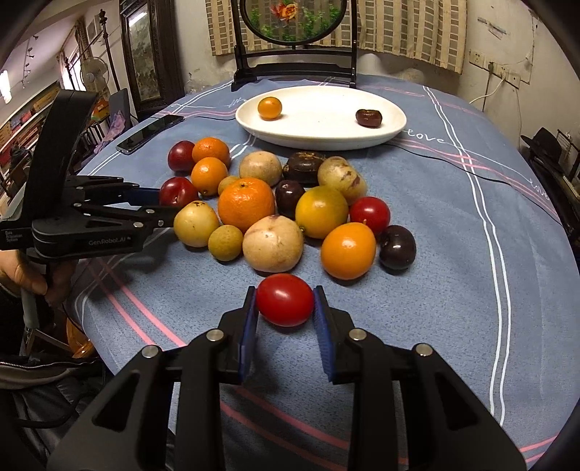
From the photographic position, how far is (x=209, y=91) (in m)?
0.531

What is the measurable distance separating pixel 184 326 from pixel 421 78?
52.97 inches

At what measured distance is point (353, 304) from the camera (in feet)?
0.436

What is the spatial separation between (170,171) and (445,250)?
12.74 inches

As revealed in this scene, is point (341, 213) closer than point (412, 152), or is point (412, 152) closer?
point (341, 213)

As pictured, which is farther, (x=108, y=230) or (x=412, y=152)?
(x=412, y=152)

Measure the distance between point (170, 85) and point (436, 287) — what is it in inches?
72.15

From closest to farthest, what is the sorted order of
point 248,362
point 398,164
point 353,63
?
point 248,362, point 398,164, point 353,63

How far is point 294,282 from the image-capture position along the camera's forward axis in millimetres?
110

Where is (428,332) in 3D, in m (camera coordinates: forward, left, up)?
(0.112, -0.090, -0.061)

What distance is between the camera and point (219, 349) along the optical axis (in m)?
0.070

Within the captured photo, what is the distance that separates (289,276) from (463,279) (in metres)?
0.136

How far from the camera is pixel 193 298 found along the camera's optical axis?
0.139 m

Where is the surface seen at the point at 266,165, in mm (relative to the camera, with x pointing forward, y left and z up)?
(200, 19, 66)

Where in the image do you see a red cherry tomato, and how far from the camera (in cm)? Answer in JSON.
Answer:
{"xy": [285, 299], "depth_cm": 10.4}

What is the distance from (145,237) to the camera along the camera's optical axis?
0.434 ft

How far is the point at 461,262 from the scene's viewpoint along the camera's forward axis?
14.0cm

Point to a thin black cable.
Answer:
(465, 171)

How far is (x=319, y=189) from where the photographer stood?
6.30 inches
